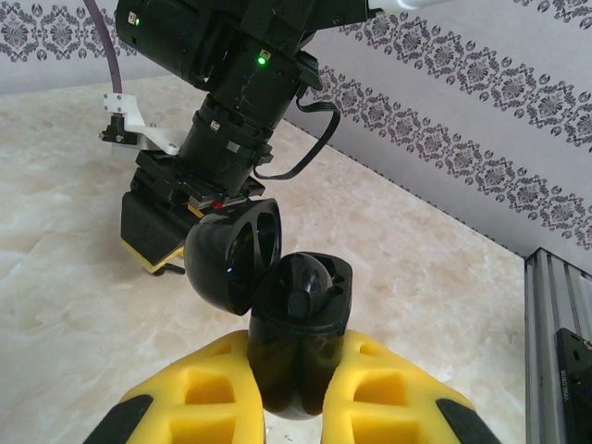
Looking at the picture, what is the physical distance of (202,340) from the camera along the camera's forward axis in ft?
0.975

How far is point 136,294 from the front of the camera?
1.016 ft

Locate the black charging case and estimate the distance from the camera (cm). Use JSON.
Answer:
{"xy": [302, 324], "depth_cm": 6.8}

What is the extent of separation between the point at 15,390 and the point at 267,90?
25.5 centimetres

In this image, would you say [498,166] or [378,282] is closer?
[378,282]

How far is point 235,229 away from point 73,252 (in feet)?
1.006

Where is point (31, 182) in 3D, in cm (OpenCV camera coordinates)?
(-26.4, -4.3, 36.8)

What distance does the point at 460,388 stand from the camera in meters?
0.344

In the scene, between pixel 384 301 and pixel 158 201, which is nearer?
pixel 158 201

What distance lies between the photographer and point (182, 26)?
234 millimetres

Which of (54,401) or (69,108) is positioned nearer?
(54,401)

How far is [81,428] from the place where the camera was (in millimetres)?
225

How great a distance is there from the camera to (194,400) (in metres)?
0.070

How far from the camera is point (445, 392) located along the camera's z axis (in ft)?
0.204

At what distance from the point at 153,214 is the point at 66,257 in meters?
0.112

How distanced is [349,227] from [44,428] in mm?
378

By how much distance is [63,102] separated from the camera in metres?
0.498

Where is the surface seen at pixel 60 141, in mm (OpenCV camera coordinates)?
(-276, -101, 433)

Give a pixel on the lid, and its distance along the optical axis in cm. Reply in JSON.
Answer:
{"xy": [231, 253], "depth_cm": 7.3}
